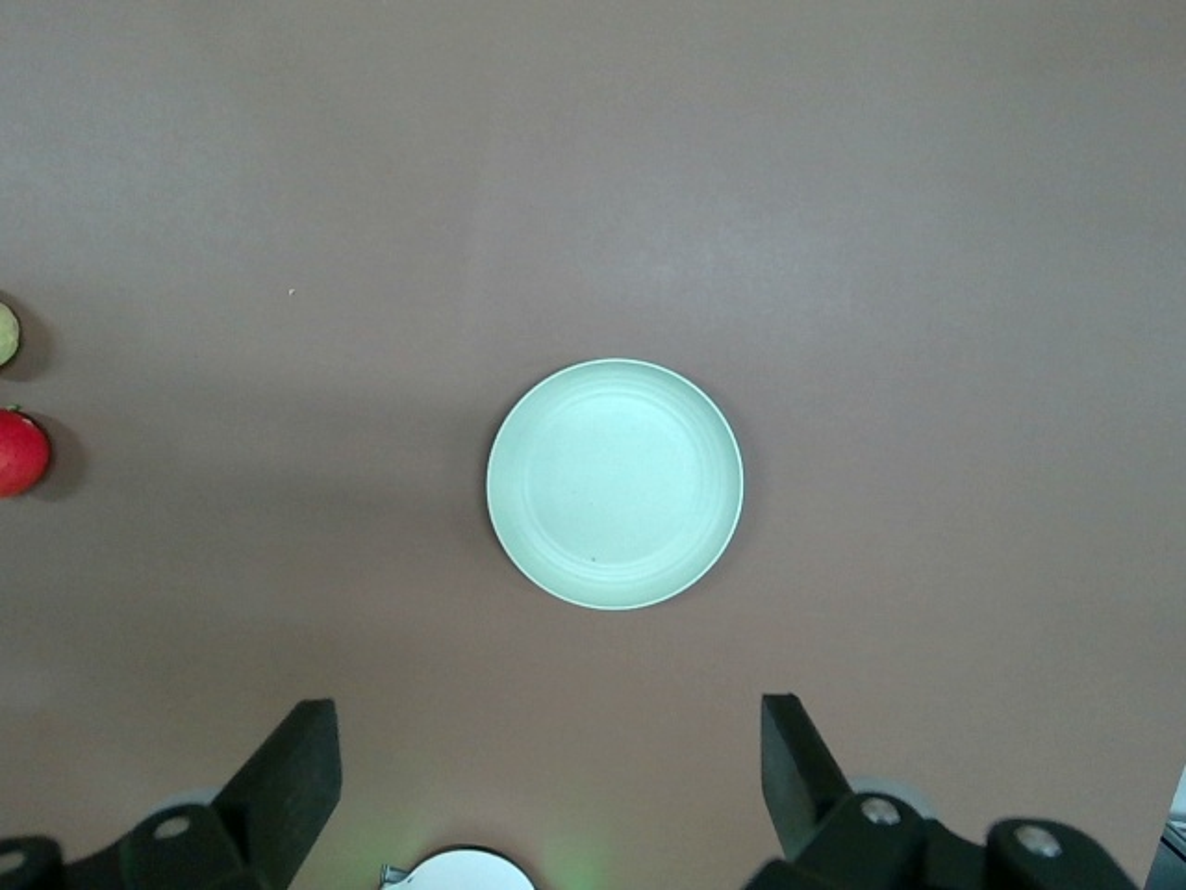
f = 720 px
is the plate @ column 616, row 458 narrow enough for a gripper opening of 0.4 meters? (yes/no)
=> Yes
Horizontal position check: is the red pomegranate right or left of the plate @ column 616, row 458 in the image?
=> Left
